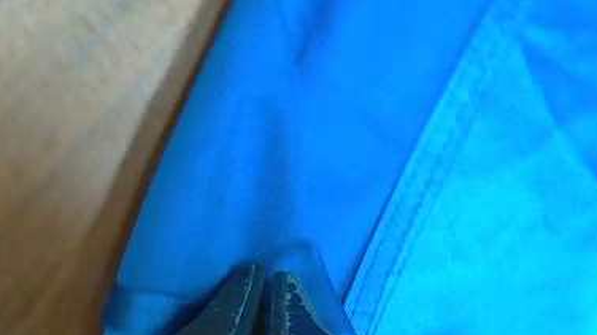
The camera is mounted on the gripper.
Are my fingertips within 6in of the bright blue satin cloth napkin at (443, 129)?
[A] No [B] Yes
[B] Yes
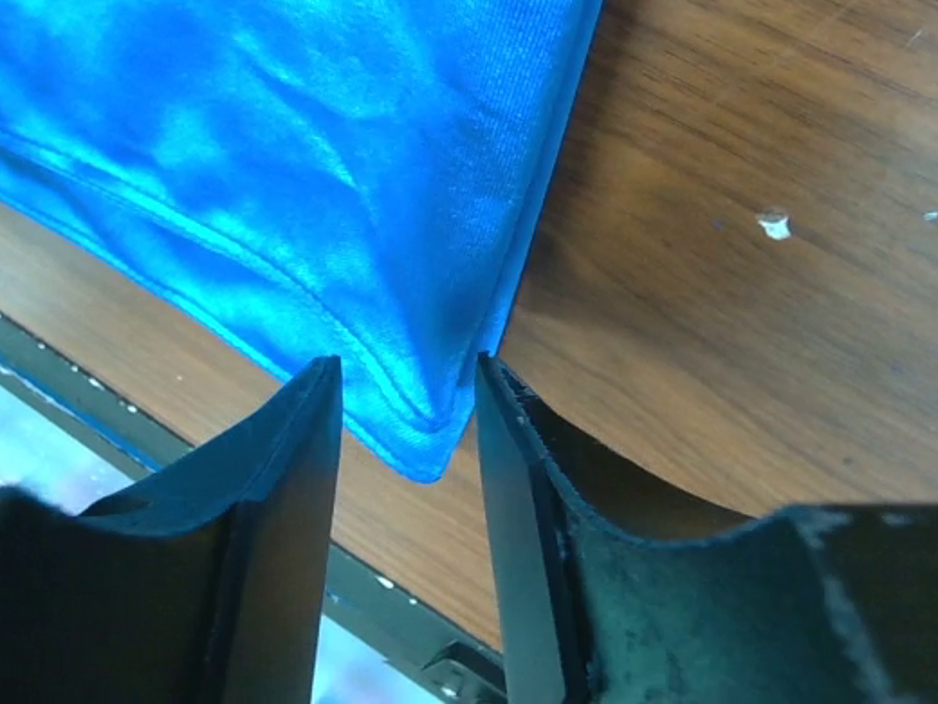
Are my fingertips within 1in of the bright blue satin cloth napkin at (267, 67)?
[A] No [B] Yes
[A] No
